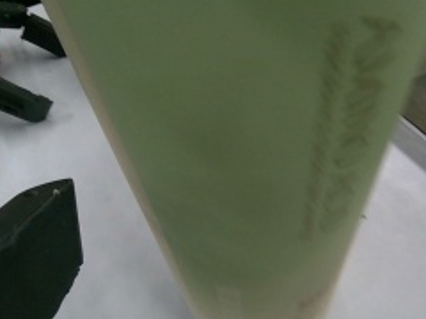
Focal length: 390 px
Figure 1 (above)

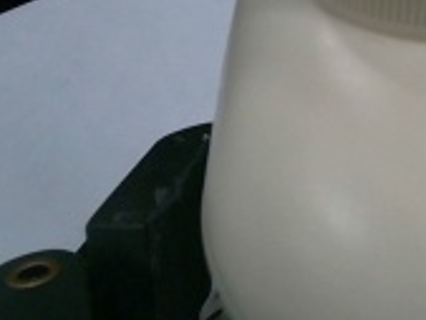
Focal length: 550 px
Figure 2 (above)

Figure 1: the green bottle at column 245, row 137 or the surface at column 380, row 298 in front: green bottle at column 245, row 137
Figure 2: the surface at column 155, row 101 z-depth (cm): 32.0
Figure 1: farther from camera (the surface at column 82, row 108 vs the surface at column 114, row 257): surface at column 82, row 108
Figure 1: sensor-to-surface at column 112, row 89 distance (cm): 7.1
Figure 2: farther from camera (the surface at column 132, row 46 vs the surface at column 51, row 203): surface at column 132, row 46
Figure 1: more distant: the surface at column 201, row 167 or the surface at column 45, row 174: surface at column 45, row 174
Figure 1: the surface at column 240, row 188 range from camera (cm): 7.9
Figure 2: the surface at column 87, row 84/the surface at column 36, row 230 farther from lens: surface at column 87, row 84
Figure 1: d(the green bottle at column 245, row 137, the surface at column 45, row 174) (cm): 23.3
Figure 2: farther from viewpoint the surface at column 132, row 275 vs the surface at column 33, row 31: surface at column 33, row 31
